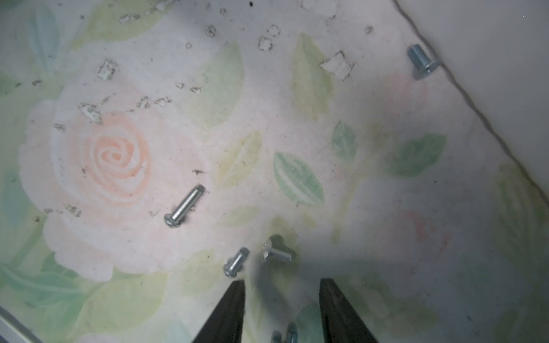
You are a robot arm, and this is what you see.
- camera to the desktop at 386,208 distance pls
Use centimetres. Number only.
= 11.0
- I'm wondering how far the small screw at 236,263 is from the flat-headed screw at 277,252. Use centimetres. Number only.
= 2.5
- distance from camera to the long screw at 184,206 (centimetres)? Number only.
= 10.9
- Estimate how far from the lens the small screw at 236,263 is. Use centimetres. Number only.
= 11.1
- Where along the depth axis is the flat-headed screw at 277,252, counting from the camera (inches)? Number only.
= 4.4
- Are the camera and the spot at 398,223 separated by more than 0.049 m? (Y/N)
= Y
